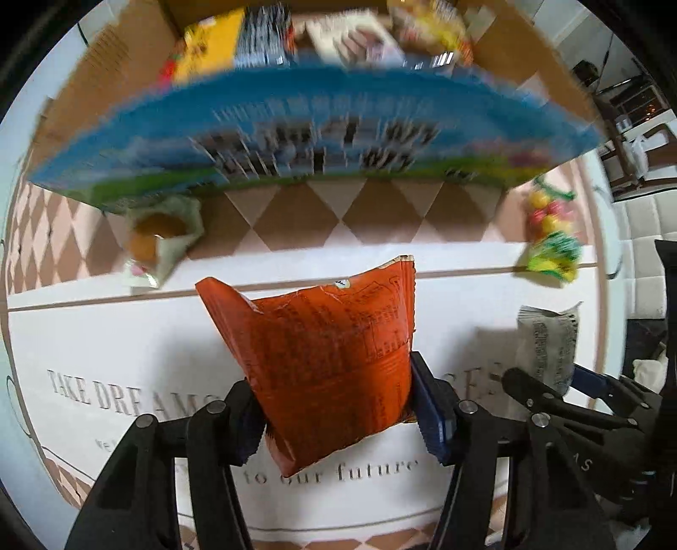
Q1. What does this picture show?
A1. A black gripper holds a crinkled wrapped packet over a table with printed lettering and a diamond pattern, with a box of packaged snacks and a few loose wrapped items nearby.

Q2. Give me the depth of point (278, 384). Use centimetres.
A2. 7.6 cm

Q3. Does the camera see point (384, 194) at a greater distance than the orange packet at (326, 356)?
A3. yes

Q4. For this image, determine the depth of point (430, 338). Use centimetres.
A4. 16.5 cm

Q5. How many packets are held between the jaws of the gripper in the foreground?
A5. One

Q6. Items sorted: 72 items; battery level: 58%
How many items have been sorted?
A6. 72 items

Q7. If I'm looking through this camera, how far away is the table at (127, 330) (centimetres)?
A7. 14.6 cm

